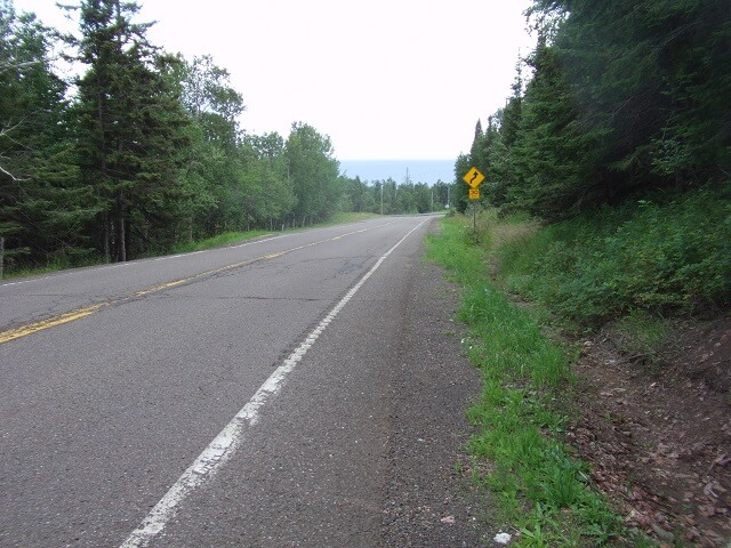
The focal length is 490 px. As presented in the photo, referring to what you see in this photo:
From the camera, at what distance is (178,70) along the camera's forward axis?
103 feet

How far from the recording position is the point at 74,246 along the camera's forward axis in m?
20.0

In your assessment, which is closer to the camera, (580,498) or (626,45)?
(580,498)

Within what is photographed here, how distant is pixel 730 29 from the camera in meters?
5.15

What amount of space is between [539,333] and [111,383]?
4.65 metres

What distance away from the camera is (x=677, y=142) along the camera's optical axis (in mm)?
7348

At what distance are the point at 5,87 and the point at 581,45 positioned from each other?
61.4ft

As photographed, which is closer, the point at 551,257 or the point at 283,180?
the point at 551,257

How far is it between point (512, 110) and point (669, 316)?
22692 millimetres

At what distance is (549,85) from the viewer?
10609 mm

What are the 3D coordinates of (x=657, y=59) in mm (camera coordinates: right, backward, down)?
(3912, -6613, -2871)

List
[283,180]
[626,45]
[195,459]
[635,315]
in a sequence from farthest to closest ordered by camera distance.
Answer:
[283,180] > [626,45] > [635,315] > [195,459]

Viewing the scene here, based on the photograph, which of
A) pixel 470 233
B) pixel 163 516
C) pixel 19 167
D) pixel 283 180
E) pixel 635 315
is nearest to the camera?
pixel 163 516

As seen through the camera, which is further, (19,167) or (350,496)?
(19,167)

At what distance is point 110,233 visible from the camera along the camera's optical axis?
22219mm

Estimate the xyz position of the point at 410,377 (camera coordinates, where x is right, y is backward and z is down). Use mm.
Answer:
(438, -4785, 1003)

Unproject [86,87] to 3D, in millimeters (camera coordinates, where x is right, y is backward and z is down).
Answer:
(-11241, -19859, -7517)

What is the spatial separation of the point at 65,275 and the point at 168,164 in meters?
11.3

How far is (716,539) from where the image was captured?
2561 mm

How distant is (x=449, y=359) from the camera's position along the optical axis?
5.35 meters

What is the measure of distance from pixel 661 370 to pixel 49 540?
4.74 meters

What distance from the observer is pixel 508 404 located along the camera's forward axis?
3.98m

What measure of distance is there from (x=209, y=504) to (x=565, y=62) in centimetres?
879
